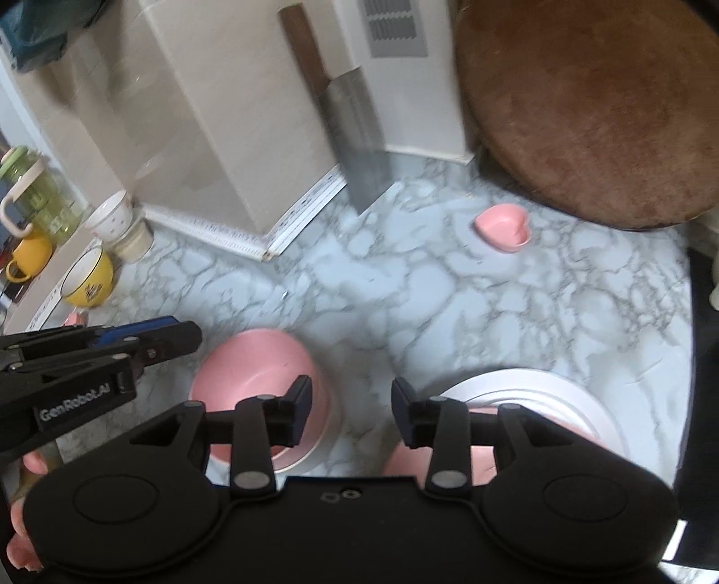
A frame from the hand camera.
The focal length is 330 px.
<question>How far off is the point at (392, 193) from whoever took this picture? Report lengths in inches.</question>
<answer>19.1 in</answer>
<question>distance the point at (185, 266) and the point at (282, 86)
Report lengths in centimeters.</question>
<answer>34.0 cm</answer>
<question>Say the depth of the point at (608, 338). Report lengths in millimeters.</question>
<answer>274 mm</answer>
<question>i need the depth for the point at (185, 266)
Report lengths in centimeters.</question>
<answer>51.4 cm</answer>
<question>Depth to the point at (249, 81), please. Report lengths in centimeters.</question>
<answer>27.1 cm</answer>
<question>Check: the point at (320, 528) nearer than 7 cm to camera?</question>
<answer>yes</answer>
